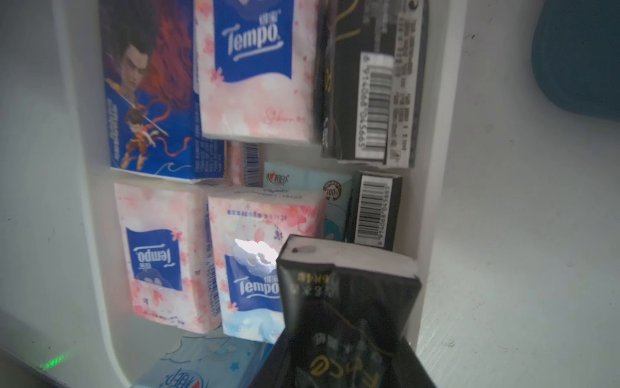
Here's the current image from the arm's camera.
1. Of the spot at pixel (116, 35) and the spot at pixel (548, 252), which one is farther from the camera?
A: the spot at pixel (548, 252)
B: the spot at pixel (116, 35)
A
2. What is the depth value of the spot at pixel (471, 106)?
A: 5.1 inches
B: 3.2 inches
A
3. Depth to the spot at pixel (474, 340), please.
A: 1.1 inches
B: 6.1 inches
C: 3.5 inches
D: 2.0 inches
B
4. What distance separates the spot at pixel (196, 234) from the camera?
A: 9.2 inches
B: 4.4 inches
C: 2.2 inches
B
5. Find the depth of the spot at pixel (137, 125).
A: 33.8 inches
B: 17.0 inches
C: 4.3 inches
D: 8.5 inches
C
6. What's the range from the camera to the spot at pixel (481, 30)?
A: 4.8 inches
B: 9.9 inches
A
